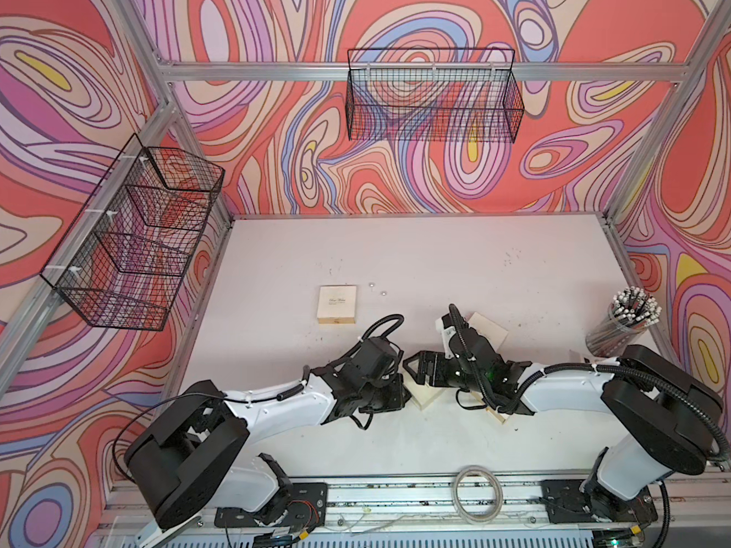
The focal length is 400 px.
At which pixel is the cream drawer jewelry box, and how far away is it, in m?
(336, 304), 0.988 m
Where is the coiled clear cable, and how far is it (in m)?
(492, 475), 0.762 m
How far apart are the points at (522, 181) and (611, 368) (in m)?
0.753
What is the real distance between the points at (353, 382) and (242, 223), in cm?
75.6
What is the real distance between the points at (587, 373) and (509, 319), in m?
0.457
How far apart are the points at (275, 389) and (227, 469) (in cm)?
11.2
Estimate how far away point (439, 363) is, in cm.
78.4
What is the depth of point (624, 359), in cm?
51.5
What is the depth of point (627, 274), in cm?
112.1
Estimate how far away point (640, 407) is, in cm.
46.5
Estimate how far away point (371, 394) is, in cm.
72.1
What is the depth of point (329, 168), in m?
1.133
